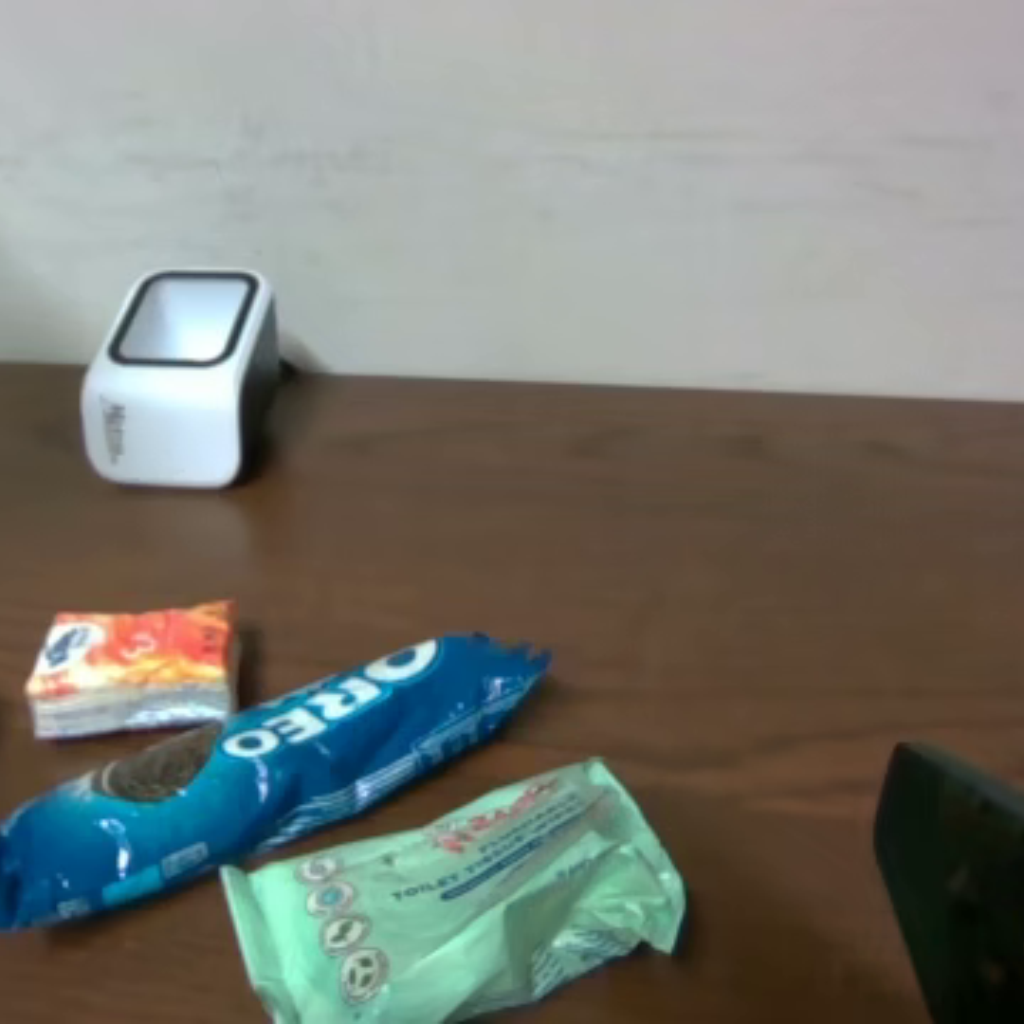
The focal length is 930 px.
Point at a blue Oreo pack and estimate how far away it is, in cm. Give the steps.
Pixel: (325, 749)
Opposite edges: (233, 718), (282, 840)
Apparent size = sqrt((282 - 233)^2 + (840 - 718)^2) = 131 px
Actual size: about 4.1 cm
Distance from the camera = focal length * actual size / apparent size = 930 * 4.1 / 131 = 29.1 cm
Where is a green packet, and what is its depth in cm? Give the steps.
Pixel: (433, 923)
Opposite edges: (248, 974), (662, 850)
Apparent size = sqrt((662 - 248)^2 + (974 - 850)^2) = 432 px
Actual size: about 11.6 cm
Distance from the camera = focal length * actual size / apparent size = 930 * 11.6 / 432 = 25.0 cm
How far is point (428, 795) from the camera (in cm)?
31.3
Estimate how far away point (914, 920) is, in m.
0.090
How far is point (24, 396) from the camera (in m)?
0.618
